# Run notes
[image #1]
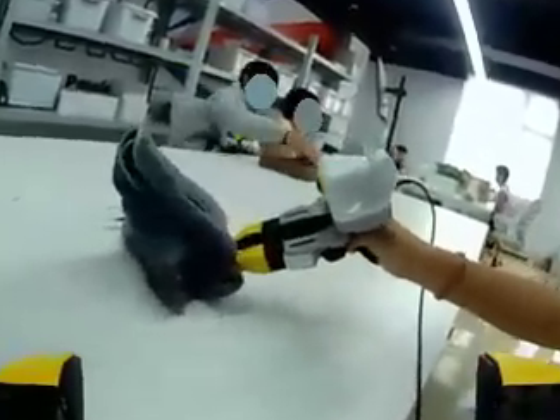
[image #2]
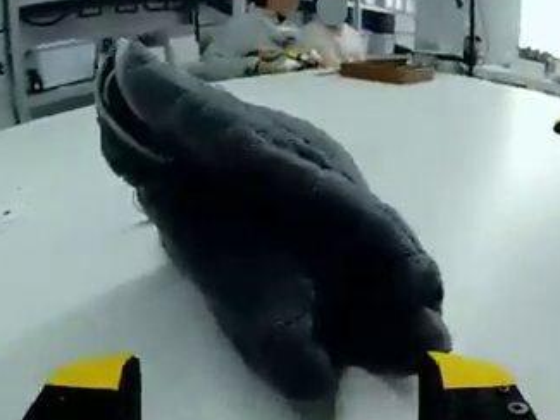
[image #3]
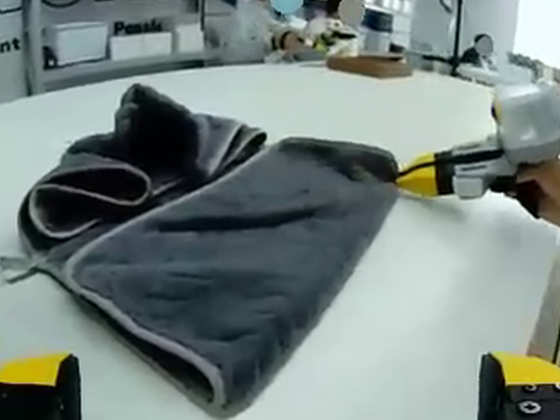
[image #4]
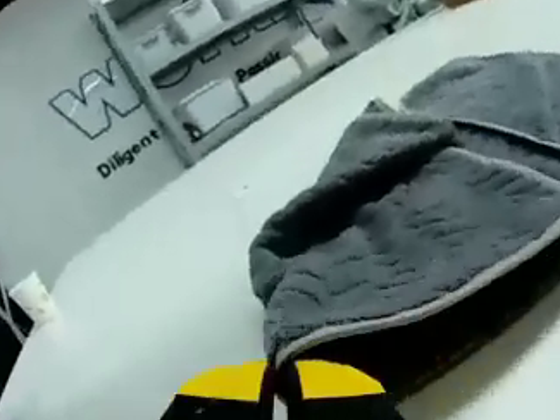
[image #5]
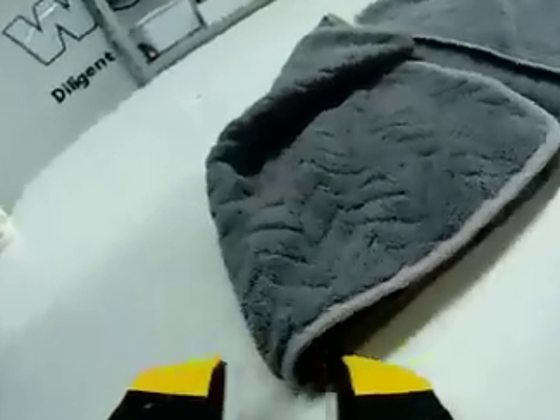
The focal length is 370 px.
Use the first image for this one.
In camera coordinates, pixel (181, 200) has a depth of 0.39m.
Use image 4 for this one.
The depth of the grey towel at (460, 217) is 0.18m.
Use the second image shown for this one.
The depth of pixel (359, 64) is 1.18m.
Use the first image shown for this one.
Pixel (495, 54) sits 4.25m from the camera.
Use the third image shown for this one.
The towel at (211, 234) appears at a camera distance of 0.28m.
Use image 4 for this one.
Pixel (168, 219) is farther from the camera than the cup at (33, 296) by 0.15m.
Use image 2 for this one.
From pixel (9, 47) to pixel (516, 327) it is 2.67m.
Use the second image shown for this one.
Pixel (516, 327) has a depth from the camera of 0.18m.
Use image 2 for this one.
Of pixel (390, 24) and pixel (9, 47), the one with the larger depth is pixel (390, 24).
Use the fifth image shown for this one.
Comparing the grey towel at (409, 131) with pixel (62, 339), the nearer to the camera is the grey towel at (409, 131).
